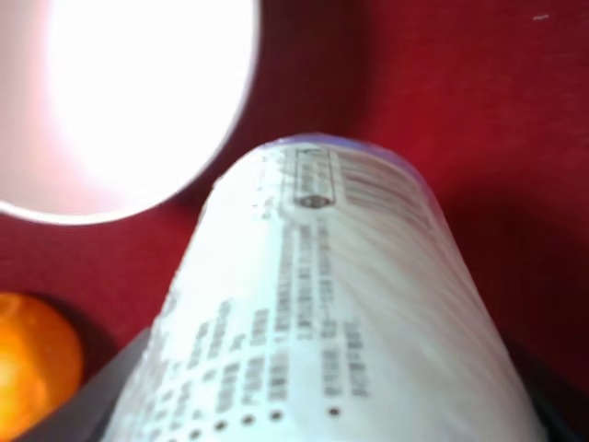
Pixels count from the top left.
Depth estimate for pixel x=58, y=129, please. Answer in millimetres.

258

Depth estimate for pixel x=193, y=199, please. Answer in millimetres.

277

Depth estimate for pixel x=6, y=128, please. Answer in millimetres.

245

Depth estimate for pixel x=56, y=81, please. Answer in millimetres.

259

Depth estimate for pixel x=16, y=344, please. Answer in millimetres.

272

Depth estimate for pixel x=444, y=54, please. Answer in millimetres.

238

